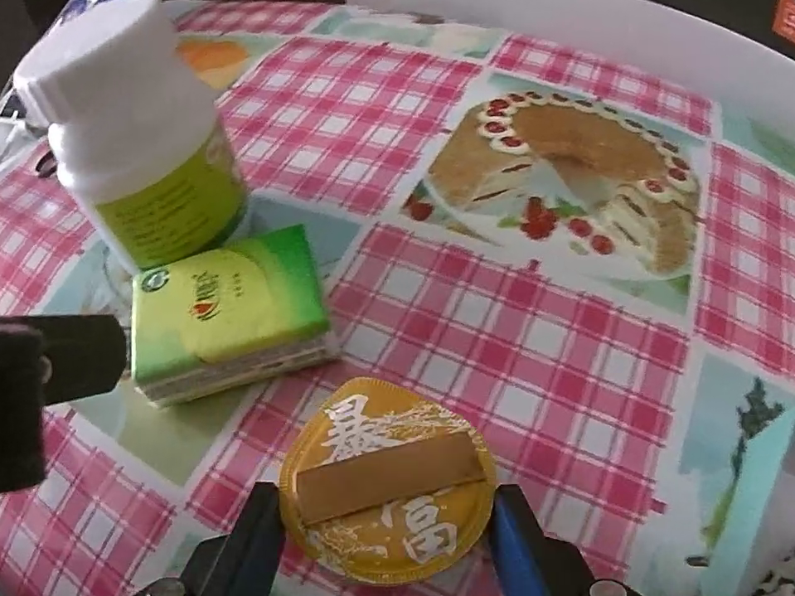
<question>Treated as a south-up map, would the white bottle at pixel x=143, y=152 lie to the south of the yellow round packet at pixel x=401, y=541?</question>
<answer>yes</answer>
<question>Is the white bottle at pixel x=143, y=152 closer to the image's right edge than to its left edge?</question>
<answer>no</answer>
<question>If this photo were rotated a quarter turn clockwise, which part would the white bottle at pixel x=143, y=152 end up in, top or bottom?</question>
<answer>top</answer>
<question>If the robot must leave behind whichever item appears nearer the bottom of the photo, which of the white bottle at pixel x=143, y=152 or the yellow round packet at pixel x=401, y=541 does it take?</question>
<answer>the white bottle</answer>
